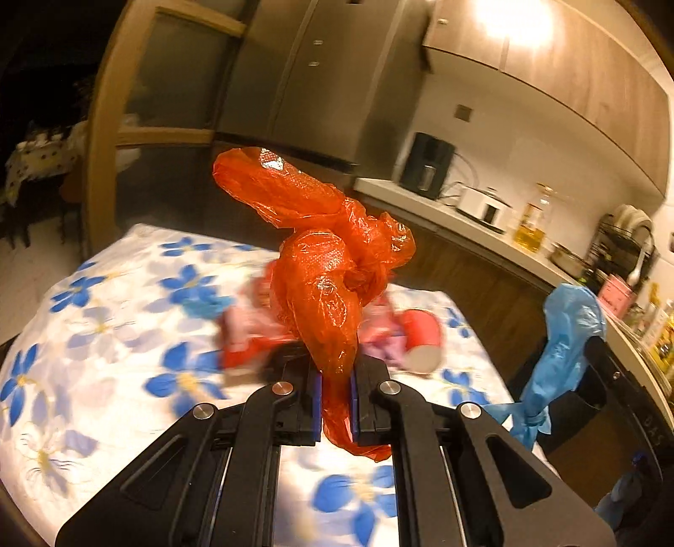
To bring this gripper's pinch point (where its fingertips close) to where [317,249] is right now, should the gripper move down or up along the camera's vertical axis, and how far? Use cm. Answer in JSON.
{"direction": "up", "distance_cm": 4.5}

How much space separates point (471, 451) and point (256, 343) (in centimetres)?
21.2

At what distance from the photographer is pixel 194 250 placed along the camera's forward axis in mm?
434

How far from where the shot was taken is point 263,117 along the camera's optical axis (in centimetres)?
86.5

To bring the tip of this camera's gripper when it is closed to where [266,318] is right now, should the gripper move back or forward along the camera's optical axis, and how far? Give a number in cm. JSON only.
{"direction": "forward", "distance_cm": 11.5}

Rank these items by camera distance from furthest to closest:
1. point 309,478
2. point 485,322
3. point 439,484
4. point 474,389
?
point 485,322 → point 474,389 → point 309,478 → point 439,484

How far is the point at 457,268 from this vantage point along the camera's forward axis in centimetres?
89.3

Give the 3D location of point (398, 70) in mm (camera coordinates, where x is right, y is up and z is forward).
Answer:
(241, 784, 747)

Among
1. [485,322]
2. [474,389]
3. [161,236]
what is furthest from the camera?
[485,322]

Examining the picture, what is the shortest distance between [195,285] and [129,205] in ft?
3.027

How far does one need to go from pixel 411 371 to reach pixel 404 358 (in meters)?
0.031

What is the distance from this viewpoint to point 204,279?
0.367 metres

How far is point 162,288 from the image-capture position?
1.017 feet

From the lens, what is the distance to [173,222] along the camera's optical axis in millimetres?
1151

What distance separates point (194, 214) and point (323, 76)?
92.4cm

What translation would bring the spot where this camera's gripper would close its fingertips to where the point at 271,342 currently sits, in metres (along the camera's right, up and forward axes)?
(-0.059, -0.029, 0.104)

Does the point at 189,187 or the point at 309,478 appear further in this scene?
the point at 189,187

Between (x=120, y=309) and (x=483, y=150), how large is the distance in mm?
1568

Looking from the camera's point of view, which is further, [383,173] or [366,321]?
[383,173]

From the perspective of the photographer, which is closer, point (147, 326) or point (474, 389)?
point (147, 326)

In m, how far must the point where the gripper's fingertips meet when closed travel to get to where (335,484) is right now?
0.154

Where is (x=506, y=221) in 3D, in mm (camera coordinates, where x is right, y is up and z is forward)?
(786, 249, 994)

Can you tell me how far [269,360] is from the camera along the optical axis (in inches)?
9.50

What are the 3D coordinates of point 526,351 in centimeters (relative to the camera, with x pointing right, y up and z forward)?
(81.4, -32.7, 85.4)

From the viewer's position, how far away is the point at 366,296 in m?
0.115

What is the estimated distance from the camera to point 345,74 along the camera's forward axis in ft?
2.262

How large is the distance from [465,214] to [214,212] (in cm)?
117.4
